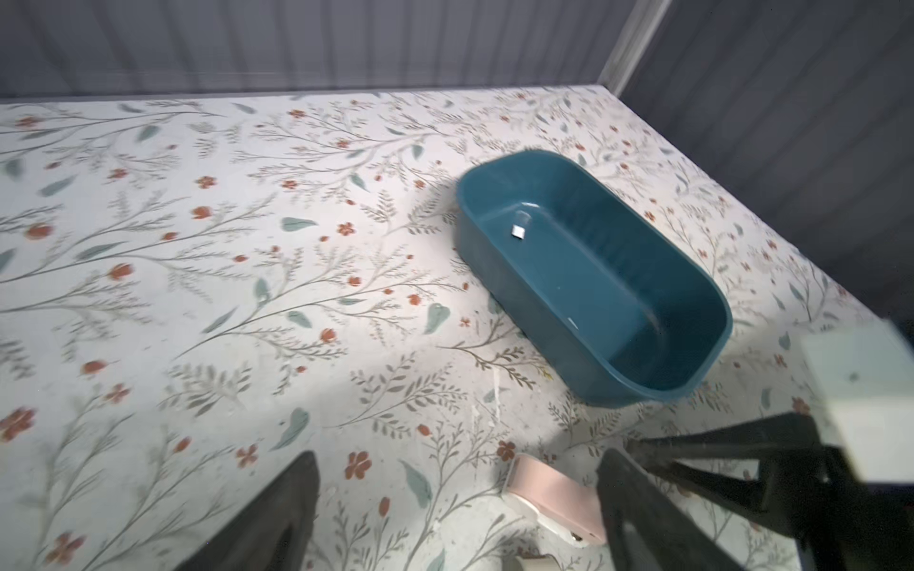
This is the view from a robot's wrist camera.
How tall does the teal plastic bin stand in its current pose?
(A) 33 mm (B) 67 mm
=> (B) 67 mm
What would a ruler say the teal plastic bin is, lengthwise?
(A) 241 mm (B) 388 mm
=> (A) 241 mm
